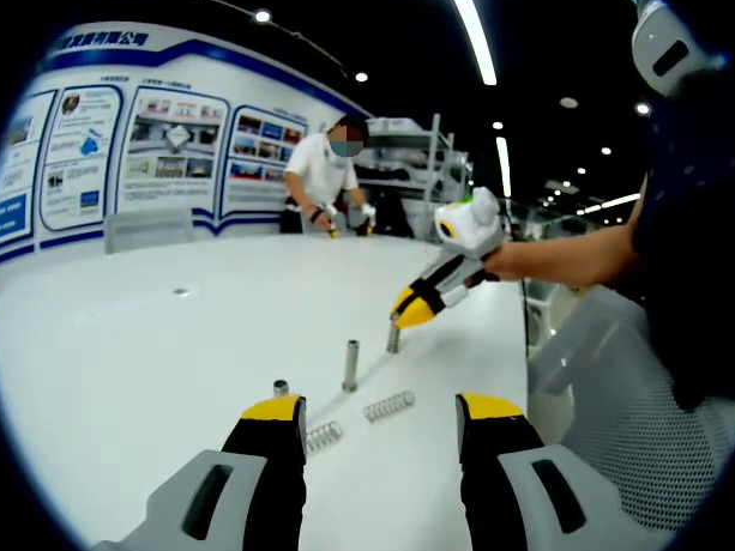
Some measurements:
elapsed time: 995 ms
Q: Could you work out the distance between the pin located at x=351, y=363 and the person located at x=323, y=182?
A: About 136.2 cm.
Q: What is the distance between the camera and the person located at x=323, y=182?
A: It's 142.0 cm away.
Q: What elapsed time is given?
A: 995 ms
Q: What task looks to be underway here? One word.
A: Assembly
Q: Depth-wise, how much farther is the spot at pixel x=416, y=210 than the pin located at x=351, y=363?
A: Around 246.2 cm deeper.
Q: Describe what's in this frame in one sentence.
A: A wide-angle gripper view of a white table with metal springs and pins on it, where one person reaches in with a yellow-tipped handheld gripper and another in a white shirt stands across the table in front of display posters.
